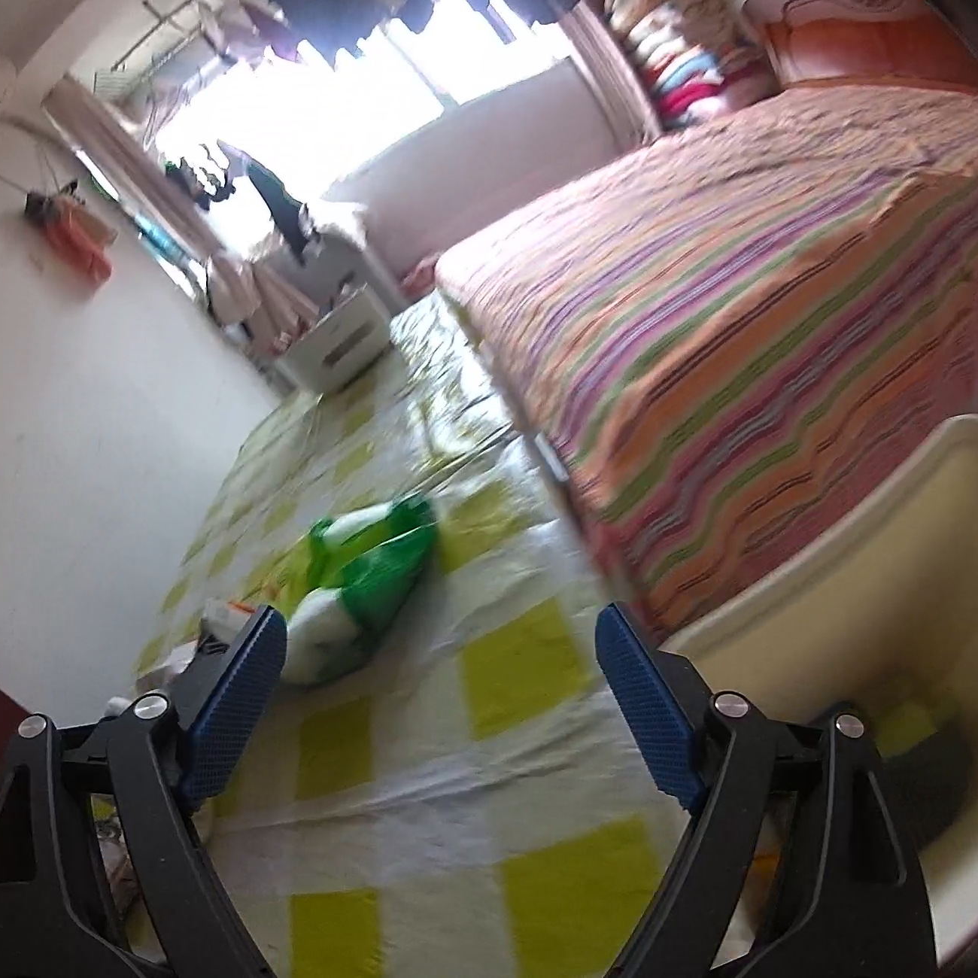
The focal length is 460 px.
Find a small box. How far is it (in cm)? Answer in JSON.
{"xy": [350, 338], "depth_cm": 73.5}
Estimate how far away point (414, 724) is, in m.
0.196
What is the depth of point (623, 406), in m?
0.285
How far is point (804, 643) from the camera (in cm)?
13.2
